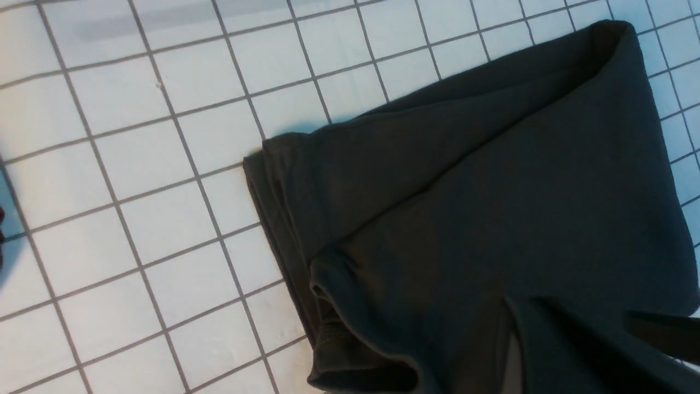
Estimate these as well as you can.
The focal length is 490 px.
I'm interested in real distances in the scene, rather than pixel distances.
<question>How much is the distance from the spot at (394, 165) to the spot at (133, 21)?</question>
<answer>~18.1cm</answer>
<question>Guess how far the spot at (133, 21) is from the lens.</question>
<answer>~29.1cm</answer>
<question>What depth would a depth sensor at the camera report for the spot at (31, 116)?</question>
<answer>~26.0cm</answer>
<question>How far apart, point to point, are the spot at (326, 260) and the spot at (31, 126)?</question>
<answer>~17.6cm</answer>
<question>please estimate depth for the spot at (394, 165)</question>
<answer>~33.4cm</answer>
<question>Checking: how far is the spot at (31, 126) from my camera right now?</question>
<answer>~26.0cm</answer>
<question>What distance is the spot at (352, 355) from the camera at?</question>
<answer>~30.5cm</answer>
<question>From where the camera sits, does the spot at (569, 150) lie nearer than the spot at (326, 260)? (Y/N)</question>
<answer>N</answer>
